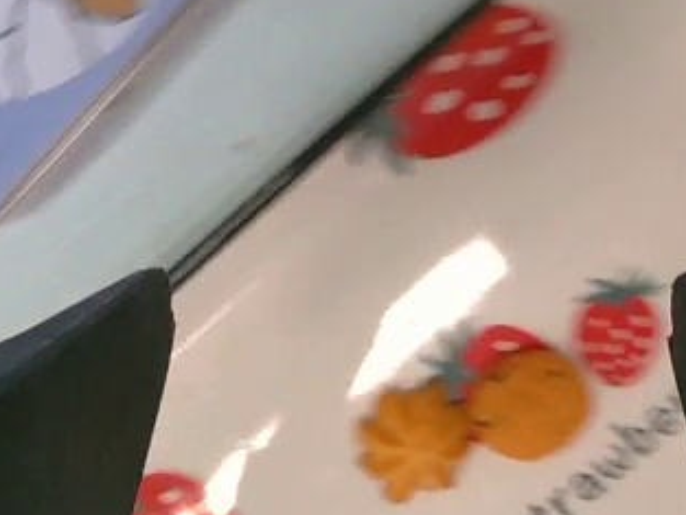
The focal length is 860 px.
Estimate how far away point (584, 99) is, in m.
0.30
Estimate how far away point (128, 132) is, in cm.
29.8
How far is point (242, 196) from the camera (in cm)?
30.3
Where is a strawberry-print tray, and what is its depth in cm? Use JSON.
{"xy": [421, 500], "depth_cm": 31.8}
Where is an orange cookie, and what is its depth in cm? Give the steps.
Pixel: (417, 435)
Edge pixels: (364, 452), (469, 431)
Apparent size = √((469 - 364)² + (452 - 431)²) = 107 px
Real size ≈ 3.9 cm
Distance from the camera = focal length × real size / apparent size = 860 × 3.9 / 107 = 31.3 cm
